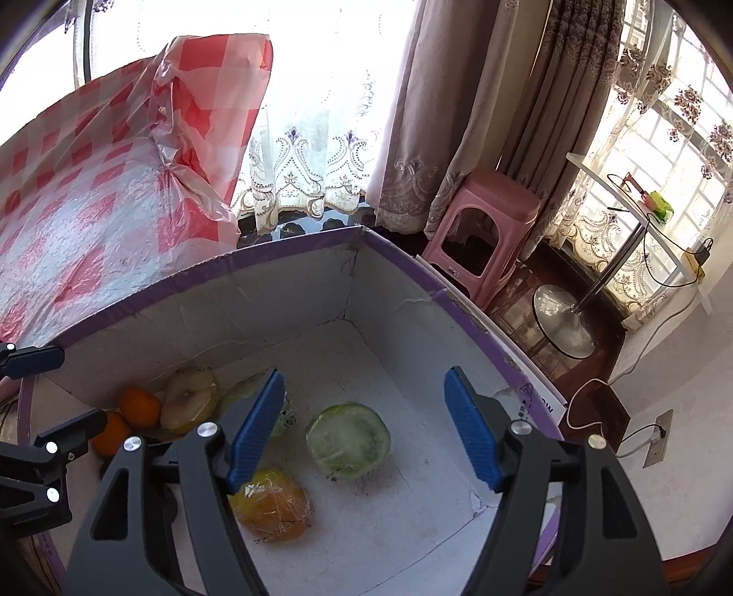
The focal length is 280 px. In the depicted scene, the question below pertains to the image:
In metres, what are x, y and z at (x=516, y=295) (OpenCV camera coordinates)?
(0.739, -0.033, 1.249)

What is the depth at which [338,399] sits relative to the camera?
0.768 feet

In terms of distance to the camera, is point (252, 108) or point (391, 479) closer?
point (391, 479)

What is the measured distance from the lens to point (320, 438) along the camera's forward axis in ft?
0.60

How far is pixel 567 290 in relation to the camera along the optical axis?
1.26 m

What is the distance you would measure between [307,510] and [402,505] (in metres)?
0.08

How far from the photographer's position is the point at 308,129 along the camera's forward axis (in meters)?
0.82

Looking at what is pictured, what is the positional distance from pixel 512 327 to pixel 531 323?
11.6cm

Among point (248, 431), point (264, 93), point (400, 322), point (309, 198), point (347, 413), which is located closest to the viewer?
point (248, 431)

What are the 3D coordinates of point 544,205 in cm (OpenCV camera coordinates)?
(82.2, -44.0, 105.2)

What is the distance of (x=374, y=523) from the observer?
171 mm

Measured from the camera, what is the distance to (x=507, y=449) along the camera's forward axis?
0.216 feet

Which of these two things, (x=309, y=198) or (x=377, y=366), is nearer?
(x=377, y=366)

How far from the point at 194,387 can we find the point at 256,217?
2.998ft

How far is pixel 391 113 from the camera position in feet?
2.59

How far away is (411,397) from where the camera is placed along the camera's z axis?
0.24m

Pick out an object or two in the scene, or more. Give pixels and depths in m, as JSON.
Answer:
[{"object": "pink stool", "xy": [485, 229], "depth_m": 1.282}, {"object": "curtains", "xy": [440, 115], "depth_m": 0.706}]

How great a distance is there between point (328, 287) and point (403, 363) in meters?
0.09
